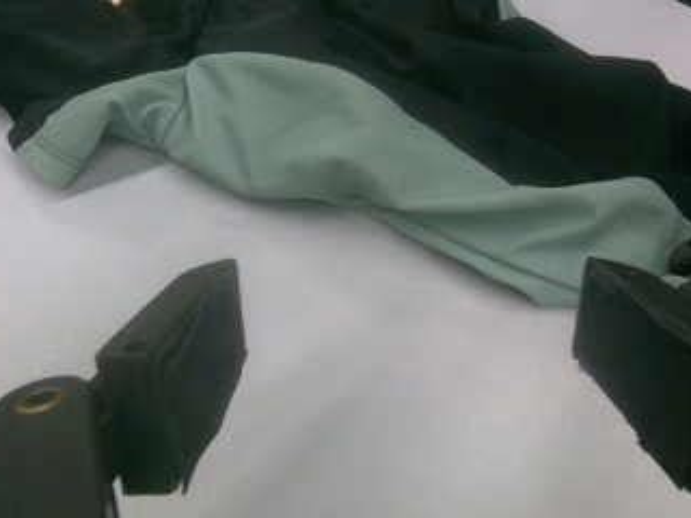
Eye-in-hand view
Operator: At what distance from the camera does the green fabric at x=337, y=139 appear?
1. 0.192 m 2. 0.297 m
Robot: 1
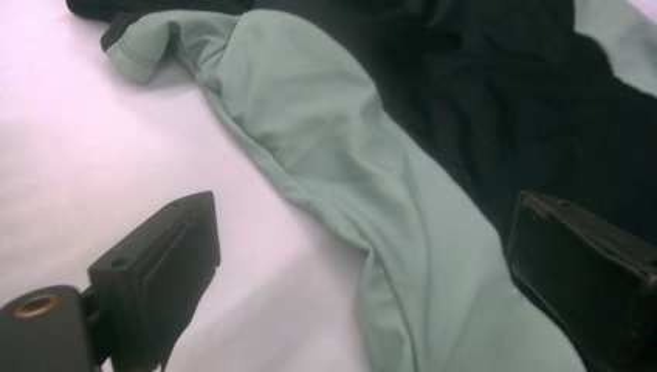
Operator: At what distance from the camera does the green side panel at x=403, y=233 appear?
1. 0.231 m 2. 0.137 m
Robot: 2
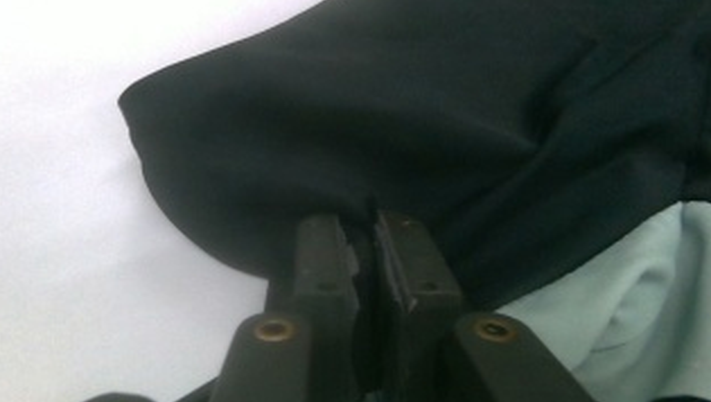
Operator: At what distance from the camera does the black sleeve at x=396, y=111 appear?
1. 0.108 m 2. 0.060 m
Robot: 1
